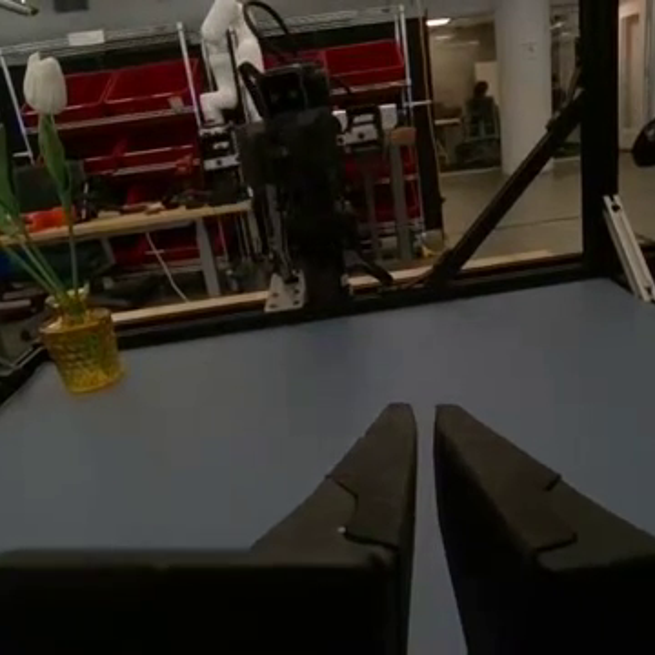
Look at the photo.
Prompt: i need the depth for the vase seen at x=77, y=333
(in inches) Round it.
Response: 24 in

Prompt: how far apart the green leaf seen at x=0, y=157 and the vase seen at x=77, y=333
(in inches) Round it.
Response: 7 in

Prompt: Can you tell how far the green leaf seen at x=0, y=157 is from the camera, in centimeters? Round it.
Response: 54 cm

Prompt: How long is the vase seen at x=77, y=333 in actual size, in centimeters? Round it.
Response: 9 cm

